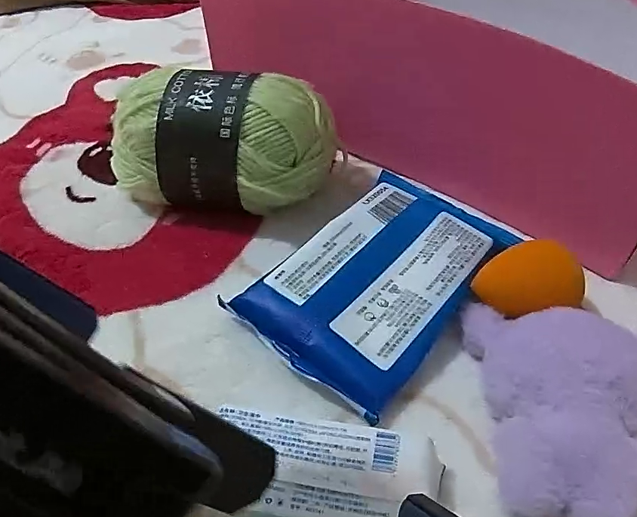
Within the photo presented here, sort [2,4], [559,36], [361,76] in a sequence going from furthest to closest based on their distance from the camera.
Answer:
[2,4], [559,36], [361,76]

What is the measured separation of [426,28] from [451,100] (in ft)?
0.126

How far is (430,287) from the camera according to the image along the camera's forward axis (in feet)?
0.778

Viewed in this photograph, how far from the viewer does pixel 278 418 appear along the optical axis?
0.188 m

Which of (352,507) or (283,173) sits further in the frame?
(283,173)

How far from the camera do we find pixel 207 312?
0.247 metres

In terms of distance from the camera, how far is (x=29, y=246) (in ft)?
0.893

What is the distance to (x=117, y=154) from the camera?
0.280 meters

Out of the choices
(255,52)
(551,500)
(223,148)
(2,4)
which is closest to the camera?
(551,500)

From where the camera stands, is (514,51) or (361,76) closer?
(514,51)

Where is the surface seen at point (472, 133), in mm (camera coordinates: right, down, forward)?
(78, -65, 274)

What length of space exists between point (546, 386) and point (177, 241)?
188 millimetres

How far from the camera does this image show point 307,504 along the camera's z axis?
163 mm

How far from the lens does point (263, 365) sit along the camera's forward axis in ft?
0.738

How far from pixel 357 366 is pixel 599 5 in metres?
0.337

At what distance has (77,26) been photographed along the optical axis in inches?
20.73

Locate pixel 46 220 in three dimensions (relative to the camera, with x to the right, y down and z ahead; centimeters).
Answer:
(-15.0, -2.6, 29.0)

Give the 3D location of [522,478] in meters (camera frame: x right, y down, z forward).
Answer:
(0.068, 0.067, 0.164)

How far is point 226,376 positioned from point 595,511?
0.486 feet

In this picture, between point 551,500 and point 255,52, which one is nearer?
point 551,500

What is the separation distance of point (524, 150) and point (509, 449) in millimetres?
147

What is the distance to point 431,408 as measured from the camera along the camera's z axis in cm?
21.3

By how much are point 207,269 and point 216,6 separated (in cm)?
17.1
